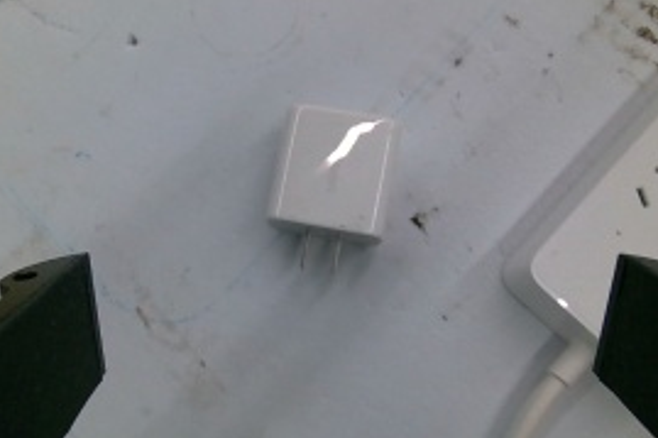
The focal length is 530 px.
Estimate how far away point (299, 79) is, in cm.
24.1
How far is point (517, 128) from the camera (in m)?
0.23
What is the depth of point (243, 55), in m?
0.24
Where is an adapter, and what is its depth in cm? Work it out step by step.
Pixel: (333, 172)
Endpoints: (322, 236), (342, 110)
Size in the image = √((342 − 322)² + (236 − 110)²) = 128 px
Physical size ≈ 5.1 cm
Depth = focal length × physical size / size in the image = 530 × 5.1 / 128 = 21.1 cm
